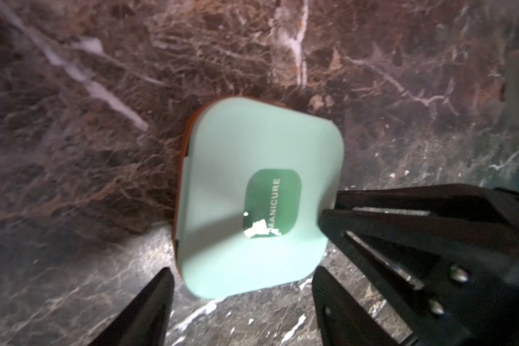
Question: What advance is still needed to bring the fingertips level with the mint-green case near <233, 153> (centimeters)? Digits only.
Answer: 3

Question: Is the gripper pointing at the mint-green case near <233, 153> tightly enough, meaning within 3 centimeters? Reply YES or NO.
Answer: NO

